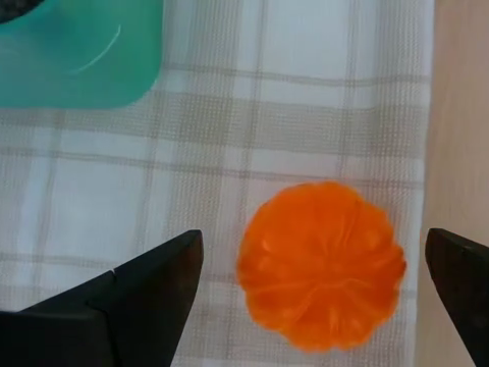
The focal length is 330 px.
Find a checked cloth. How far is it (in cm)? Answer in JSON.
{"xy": [80, 204], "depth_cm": 12.3}
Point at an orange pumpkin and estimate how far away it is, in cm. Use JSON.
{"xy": [321, 262], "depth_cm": 9.1}
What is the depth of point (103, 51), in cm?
8.8
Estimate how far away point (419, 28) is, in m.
0.124
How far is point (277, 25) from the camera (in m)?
0.130
